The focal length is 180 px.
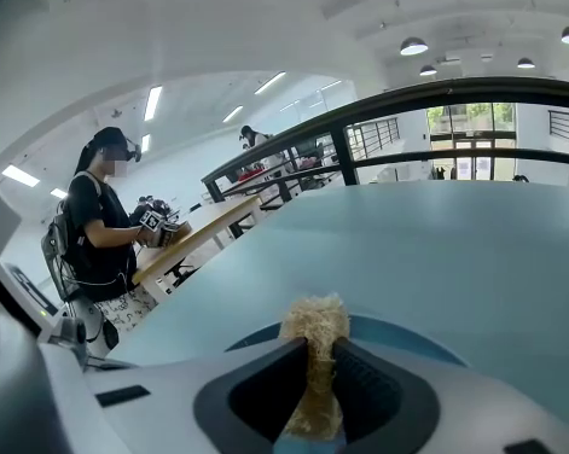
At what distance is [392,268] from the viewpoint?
0.198 meters

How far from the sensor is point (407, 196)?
349 millimetres

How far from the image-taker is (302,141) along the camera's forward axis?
0.841 metres

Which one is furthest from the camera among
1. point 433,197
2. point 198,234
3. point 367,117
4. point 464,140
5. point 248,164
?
point 464,140

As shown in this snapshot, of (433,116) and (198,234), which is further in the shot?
(433,116)

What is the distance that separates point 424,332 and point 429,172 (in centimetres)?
729.4

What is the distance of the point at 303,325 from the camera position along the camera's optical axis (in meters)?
0.102

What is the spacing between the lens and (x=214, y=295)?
0.313 meters

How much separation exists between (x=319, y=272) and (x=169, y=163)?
254.04 inches

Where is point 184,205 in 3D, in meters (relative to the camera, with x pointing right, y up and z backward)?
(-3.267, 0.718, -5.752)

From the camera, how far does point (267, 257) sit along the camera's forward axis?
355 millimetres

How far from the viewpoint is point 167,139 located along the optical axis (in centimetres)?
499.6

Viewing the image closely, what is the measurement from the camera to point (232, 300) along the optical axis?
27.9 centimetres

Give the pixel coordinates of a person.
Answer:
(104,236)

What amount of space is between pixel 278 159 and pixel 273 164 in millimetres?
133

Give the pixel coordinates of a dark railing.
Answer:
[514, 95]

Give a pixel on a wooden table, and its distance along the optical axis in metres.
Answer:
[193,236], 0.883 metres

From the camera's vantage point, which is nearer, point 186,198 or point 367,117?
point 367,117

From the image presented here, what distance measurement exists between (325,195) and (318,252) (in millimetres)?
315

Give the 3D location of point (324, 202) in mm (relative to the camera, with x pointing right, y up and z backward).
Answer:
(112, 72, -510)
